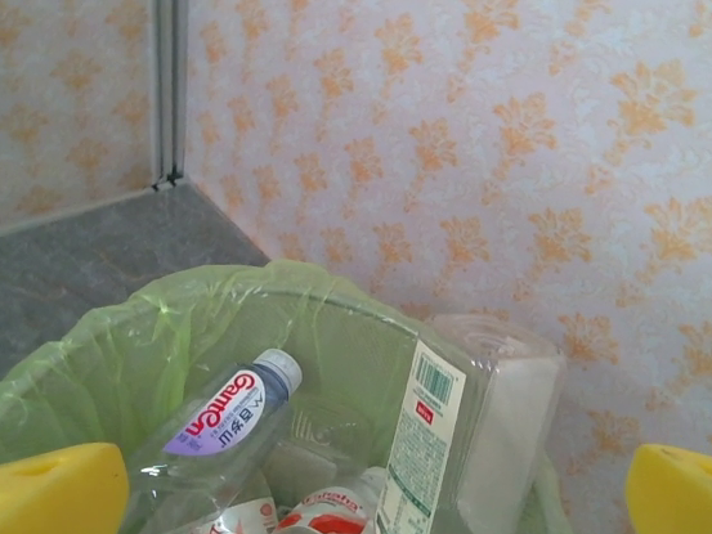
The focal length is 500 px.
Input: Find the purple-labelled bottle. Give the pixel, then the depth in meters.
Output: (x=216, y=420), 0.265 m
